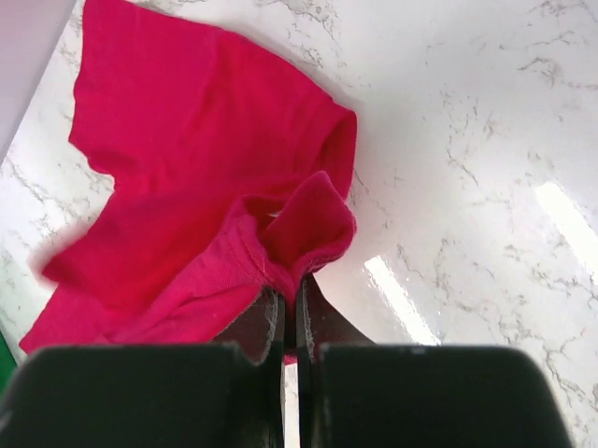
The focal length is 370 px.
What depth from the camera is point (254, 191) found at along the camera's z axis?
0.30m

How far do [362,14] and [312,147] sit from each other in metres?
0.10

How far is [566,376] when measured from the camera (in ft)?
0.75

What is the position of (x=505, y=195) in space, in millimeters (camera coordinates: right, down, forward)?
(129, -18, 225)

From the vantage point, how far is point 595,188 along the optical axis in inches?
7.98

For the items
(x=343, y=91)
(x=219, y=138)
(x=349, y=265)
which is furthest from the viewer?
(x=219, y=138)

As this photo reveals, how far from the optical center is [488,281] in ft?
0.79

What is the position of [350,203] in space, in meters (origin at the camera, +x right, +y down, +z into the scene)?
(0.040, -0.017, 0.276)

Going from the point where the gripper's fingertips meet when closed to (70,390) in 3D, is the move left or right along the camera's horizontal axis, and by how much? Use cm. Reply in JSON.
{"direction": "left", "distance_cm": 1.8}

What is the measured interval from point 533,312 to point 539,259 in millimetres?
35

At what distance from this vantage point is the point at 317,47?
26.5 centimetres

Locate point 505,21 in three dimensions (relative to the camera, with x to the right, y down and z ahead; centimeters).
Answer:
(12.0, -11.8, 20.8)

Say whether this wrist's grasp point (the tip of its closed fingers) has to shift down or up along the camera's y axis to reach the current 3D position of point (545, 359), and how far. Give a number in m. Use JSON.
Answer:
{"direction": "down", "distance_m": 0.066}

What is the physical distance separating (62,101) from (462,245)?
46.4 centimetres

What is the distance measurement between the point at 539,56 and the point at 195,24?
258 millimetres

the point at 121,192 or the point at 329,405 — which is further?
the point at 121,192

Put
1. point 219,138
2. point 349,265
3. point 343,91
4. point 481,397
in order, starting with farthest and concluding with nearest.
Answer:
1. point 219,138
2. point 349,265
3. point 343,91
4. point 481,397

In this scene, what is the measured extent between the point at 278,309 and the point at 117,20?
0.37 m

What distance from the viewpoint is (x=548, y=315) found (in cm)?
22.7

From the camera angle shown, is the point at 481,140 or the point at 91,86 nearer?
the point at 481,140

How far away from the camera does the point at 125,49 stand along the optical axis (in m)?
0.35

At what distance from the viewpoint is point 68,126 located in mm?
435

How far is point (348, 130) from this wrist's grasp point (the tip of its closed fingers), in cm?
14.8

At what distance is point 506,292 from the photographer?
0.773 feet

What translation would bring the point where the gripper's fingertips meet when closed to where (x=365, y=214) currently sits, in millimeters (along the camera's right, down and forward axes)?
(53, -29, 123)

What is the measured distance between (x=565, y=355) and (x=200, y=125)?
0.32 metres

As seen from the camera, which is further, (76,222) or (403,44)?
(76,222)
